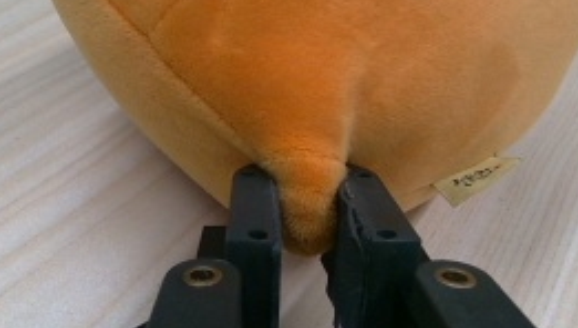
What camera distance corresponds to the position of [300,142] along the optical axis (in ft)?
0.292

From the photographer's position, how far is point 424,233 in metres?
0.149

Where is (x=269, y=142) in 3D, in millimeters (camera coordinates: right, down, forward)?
(-4, -4, 89)

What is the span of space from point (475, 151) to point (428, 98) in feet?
0.086

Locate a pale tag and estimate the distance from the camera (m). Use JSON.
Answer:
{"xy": [477, 180], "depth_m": 0.124}

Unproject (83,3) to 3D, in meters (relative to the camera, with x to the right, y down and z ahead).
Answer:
(-0.040, -0.031, 0.091)

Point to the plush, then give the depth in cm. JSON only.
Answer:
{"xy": [324, 47], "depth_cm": 9.6}

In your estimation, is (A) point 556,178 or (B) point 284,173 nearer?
(B) point 284,173

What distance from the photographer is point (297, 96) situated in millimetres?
86

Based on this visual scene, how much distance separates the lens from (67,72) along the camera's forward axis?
0.173 metres

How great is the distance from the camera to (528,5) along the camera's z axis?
11.3 cm

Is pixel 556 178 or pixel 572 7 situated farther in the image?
pixel 556 178

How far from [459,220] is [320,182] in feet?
0.271

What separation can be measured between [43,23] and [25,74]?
0.108 ft

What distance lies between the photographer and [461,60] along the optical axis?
109 mm

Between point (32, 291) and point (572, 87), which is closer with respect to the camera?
point (32, 291)

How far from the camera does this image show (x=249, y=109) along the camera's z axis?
8.7 cm

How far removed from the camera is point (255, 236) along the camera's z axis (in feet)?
0.245
